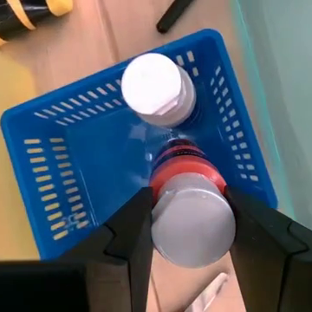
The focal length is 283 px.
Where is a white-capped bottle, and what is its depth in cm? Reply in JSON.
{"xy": [156, 86], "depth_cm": 12.2}
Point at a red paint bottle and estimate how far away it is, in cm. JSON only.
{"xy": [182, 167], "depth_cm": 11.4}
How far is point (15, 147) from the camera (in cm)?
18.7
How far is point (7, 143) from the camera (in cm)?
18.6
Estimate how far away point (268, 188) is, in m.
0.157
